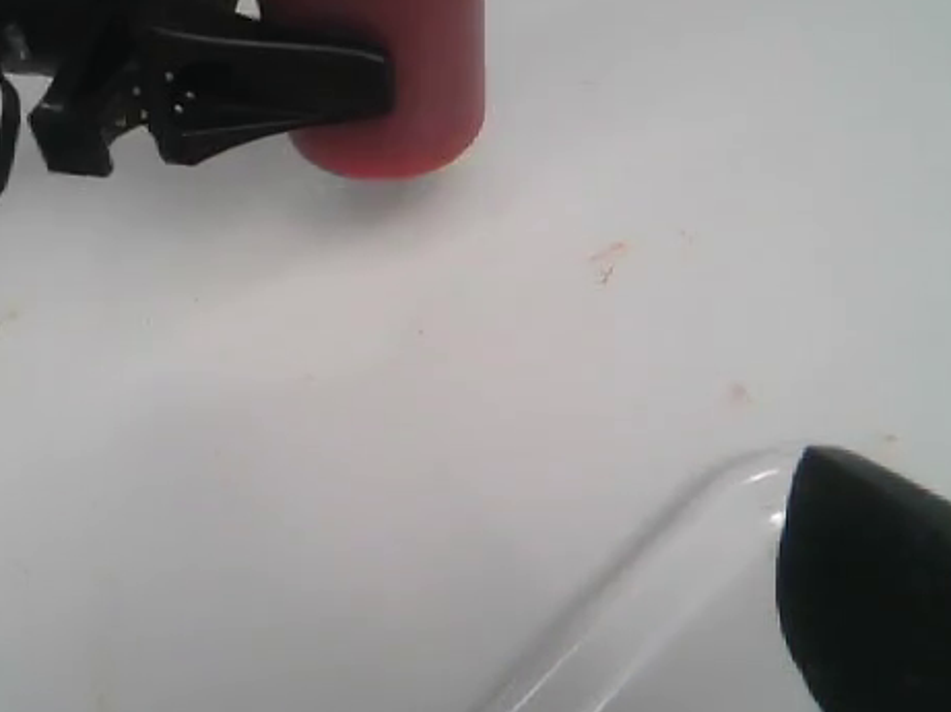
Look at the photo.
To grasp the bottle at column 382, row 1, the jaws have to slide right.
The fingertips would draw even with the bottle at column 382, row 1 after a forward move of 19.8 centimetres.
The up/down offset of the bottle at column 382, row 1 from the tool axis, in the gripper frame, is 4.9 centimetres up.
